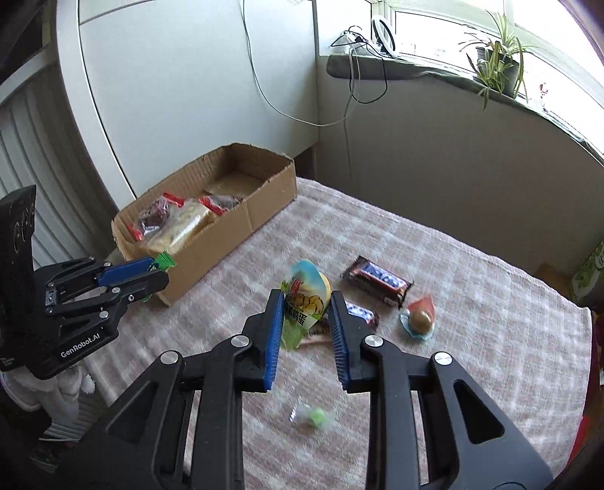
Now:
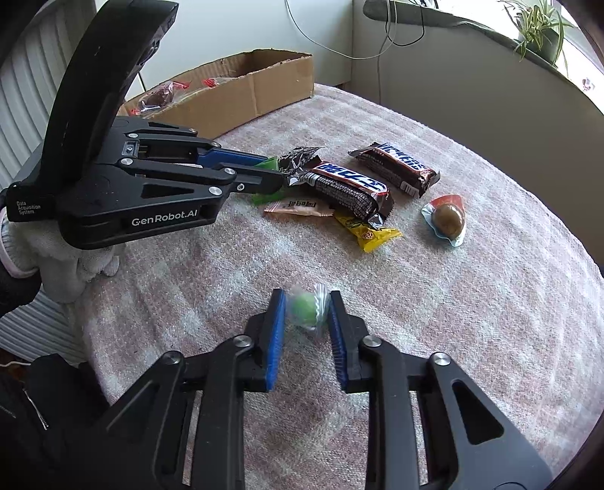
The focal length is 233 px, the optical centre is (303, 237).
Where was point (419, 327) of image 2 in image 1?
hidden
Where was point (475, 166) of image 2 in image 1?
[443, 252]
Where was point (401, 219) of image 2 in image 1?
[385, 328]
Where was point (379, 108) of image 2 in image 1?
[357, 205]
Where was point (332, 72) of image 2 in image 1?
[299, 142]
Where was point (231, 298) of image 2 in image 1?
[281, 407]
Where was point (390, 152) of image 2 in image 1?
[374, 274]
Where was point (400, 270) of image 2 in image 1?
hidden
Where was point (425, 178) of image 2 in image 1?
[402, 294]
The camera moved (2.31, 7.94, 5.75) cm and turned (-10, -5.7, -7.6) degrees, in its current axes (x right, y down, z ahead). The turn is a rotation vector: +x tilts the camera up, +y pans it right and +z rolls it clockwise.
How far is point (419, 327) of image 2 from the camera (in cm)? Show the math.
In image 1: hidden, so can't triangulate
Estimated depth ~ 11.6 cm
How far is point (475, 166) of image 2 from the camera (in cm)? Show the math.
In image 1: (443, 252)
Lens distortion: too large to triangulate
Estimated depth ~ 19.4 cm
